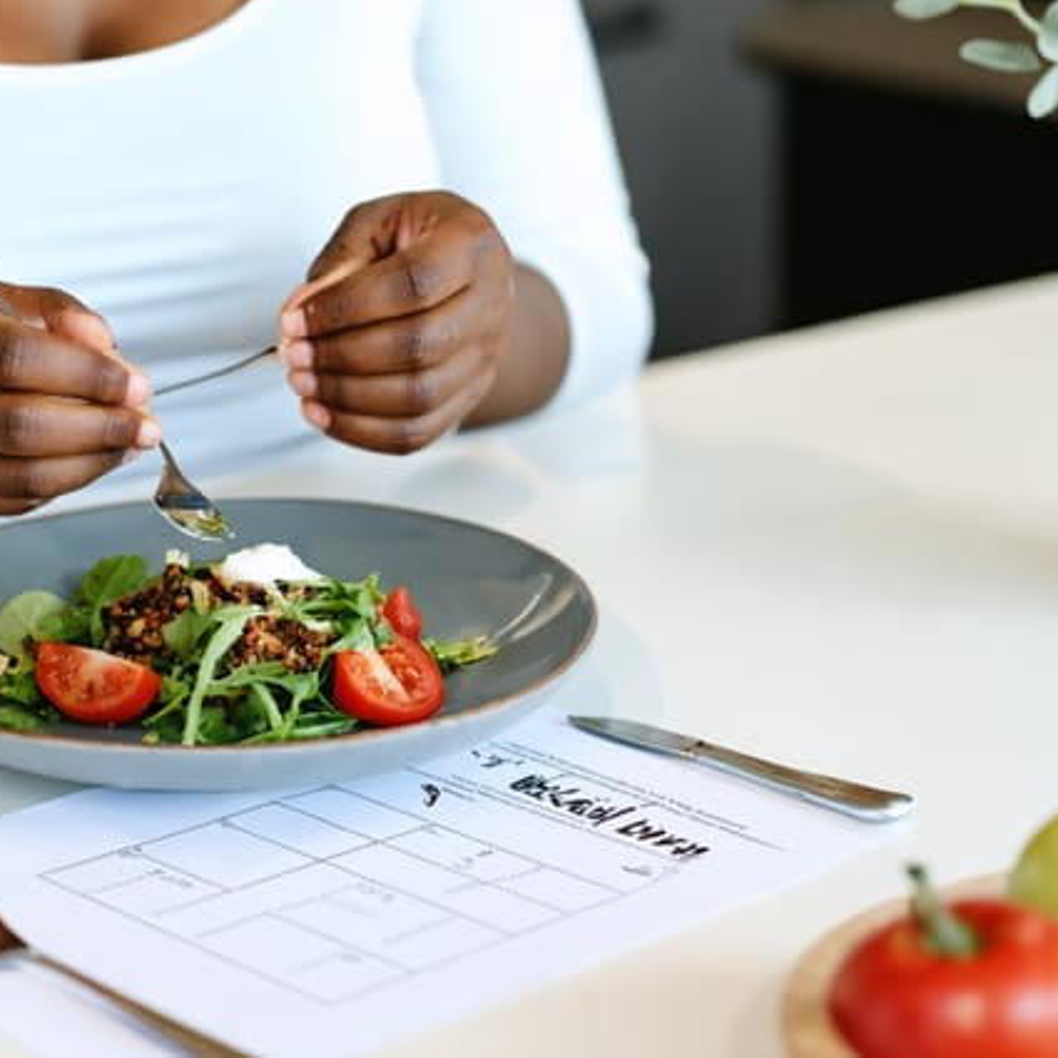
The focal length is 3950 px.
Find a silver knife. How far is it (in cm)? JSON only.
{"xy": [758, 770], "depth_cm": 134.7}
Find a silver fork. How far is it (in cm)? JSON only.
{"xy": [173, 476], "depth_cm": 152.6}
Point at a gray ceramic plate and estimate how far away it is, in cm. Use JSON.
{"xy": [329, 536], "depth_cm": 154.5}
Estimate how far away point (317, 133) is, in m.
1.790
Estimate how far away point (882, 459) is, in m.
1.699
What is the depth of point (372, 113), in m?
1.810
